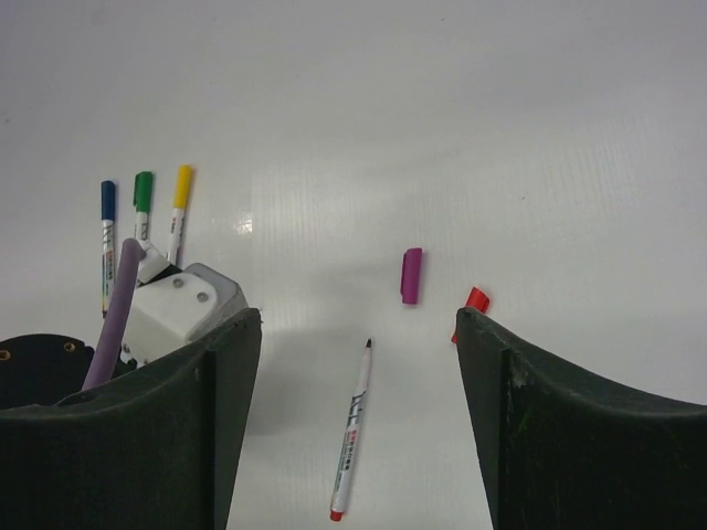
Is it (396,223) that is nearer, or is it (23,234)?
(396,223)

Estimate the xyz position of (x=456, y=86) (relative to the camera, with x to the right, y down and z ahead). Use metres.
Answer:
(0.075, -0.143, 0.335)

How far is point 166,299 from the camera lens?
231mm

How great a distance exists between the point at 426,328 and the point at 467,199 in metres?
0.100

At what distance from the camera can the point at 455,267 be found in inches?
12.52

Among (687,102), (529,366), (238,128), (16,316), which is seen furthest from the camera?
(16,316)

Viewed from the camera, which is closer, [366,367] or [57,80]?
[366,367]

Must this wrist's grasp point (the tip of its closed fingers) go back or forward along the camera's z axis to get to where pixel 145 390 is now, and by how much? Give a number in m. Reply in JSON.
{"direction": "back", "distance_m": 0.071}

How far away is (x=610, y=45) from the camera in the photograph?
30.0 cm

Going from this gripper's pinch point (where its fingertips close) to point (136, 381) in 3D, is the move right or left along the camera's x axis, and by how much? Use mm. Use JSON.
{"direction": "left", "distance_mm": 44}

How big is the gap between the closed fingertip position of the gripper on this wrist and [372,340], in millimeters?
186

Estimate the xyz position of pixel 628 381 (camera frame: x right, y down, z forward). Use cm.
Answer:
(16.9, 7.0, 27.2)

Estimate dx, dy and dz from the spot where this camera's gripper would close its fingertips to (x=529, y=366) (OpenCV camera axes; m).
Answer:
(0.037, 0.004, -0.058)

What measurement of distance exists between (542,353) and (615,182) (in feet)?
0.791

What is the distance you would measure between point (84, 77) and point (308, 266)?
14.52 inches

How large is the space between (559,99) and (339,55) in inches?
7.31

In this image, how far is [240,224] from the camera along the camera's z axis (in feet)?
1.271

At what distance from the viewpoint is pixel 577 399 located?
2.78 inches

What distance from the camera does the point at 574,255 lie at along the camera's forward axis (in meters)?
0.292

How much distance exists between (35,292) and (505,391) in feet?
1.757

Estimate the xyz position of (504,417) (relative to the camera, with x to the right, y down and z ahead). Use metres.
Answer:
(0.033, 0.034, 0.100)

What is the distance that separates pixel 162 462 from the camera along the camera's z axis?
0.251 ft

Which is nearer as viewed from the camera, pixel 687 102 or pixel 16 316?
pixel 687 102

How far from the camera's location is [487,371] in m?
0.113

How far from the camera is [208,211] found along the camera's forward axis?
0.402 metres

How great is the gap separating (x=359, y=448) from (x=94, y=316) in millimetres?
302

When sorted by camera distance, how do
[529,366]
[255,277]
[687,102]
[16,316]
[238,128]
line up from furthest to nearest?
[16,316] → [238,128] → [255,277] → [687,102] → [529,366]
